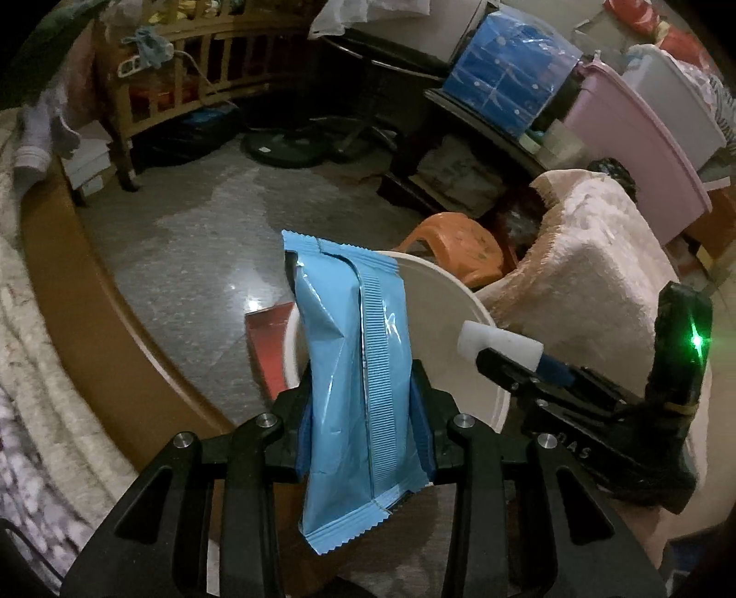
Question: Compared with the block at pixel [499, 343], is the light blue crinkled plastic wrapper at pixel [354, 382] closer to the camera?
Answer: yep

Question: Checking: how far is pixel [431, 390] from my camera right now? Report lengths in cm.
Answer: Close to 9.6cm.

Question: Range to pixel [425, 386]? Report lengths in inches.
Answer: Its depth is about 3.9in.

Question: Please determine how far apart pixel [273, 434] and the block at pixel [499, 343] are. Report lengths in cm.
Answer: It comes to 16.4cm.

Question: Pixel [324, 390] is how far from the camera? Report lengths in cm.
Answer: I'd estimate 9.3cm.

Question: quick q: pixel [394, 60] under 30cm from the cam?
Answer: nope

